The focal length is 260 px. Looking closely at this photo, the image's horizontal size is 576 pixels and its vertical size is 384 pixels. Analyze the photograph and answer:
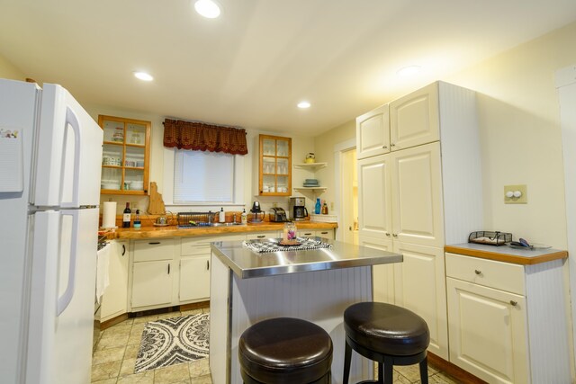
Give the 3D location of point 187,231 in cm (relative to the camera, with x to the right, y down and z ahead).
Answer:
(-111, 44, 285)

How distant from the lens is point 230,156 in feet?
12.7

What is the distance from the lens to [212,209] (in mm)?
3707

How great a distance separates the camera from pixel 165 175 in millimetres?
3406

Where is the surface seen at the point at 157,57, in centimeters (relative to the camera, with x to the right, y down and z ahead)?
(-105, -109, 206)

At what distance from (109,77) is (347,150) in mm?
2873

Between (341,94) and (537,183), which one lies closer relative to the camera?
(537,183)

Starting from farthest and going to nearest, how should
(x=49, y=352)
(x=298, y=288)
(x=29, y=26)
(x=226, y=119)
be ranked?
(x=226, y=119), (x=29, y=26), (x=298, y=288), (x=49, y=352)

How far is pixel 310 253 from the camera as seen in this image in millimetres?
1426

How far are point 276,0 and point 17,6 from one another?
5.13ft

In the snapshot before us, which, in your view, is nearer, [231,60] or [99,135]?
[99,135]

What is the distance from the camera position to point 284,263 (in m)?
1.14

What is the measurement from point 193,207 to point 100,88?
1701 mm

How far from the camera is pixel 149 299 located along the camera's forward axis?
2.73 meters

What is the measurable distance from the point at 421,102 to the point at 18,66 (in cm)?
339

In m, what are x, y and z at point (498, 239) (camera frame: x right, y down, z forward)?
(1.47, 0.33, 1.80)

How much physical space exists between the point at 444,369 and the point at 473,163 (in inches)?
61.7

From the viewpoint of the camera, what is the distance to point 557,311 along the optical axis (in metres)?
1.57

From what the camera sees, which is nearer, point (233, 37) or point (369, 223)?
point (233, 37)

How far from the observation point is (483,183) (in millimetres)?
2041

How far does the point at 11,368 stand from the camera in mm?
876

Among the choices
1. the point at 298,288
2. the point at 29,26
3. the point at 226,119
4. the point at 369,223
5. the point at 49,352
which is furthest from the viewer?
the point at 226,119

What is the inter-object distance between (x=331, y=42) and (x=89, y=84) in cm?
238
